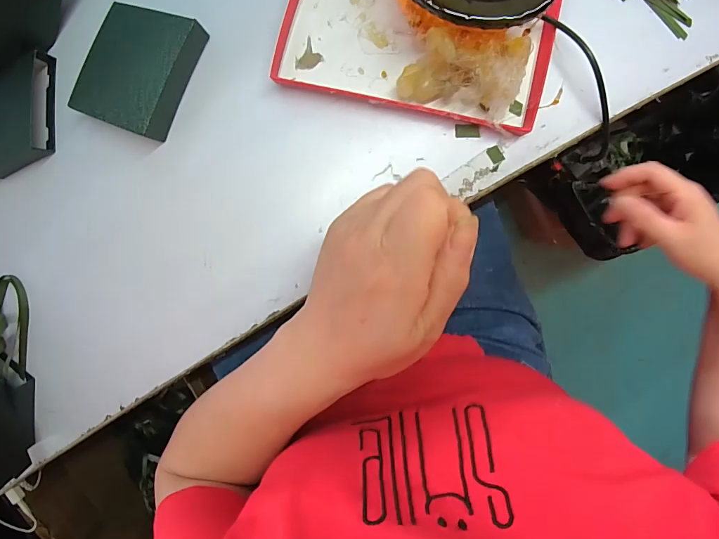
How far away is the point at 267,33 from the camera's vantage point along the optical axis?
0.294 m

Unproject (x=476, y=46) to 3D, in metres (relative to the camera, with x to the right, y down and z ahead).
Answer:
(0.070, -0.145, 0.245)

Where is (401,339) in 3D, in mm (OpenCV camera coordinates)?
(19, 32, 198)

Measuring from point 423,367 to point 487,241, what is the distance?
0.189 m

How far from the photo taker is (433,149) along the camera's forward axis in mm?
301

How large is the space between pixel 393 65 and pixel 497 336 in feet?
0.943

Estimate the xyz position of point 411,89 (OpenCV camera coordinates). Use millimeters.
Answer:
(32, -123, 276)

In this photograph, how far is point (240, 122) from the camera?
11.95 inches

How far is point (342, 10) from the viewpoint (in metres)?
0.283

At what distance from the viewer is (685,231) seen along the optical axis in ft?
0.862

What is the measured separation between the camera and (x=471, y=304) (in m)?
0.440

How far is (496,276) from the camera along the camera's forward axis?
0.455 metres

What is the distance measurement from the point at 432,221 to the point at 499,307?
294mm

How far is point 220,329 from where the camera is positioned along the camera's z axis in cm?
32.4

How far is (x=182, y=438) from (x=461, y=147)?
30.5 cm

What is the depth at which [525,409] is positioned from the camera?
24.9 centimetres

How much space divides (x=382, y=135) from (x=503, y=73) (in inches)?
3.84
